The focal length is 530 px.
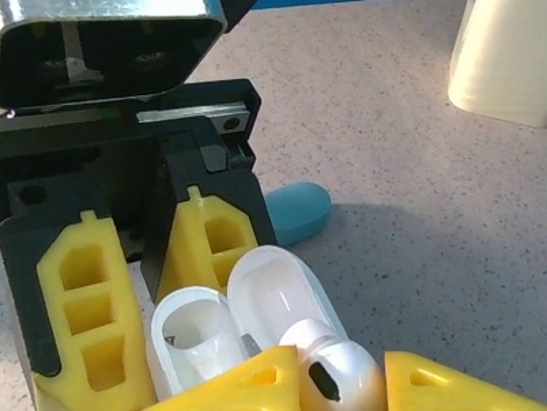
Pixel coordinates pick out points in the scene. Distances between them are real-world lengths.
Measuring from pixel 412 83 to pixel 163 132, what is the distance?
453 mm

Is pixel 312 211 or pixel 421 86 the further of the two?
pixel 421 86

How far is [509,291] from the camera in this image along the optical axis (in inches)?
15.26

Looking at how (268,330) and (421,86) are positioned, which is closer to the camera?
(268,330)

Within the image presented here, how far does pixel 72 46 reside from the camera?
0.109 meters

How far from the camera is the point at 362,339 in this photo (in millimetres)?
361

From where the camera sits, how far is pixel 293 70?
1.845 feet

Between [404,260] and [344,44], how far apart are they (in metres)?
0.302

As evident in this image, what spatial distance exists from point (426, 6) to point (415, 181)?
0.331 meters

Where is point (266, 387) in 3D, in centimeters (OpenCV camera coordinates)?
(-0.1, 2.6, 7.8)

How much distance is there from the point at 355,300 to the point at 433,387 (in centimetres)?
31.1

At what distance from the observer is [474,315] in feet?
1.227

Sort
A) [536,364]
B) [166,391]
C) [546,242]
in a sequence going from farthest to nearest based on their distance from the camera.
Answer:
1. [546,242]
2. [536,364]
3. [166,391]

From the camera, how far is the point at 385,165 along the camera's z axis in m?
0.472

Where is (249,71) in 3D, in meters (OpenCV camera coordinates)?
(-0.024, -0.140, 0.556)

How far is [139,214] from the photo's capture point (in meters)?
0.174

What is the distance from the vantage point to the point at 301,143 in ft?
1.595

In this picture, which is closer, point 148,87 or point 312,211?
point 148,87

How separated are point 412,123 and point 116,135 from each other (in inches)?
16.15

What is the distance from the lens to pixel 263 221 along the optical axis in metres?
0.156

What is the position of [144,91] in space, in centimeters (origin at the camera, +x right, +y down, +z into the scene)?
(-3.4, -3.1, 14.8)

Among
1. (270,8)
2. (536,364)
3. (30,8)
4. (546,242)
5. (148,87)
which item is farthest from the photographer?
(270,8)

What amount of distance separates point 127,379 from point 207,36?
0.261ft
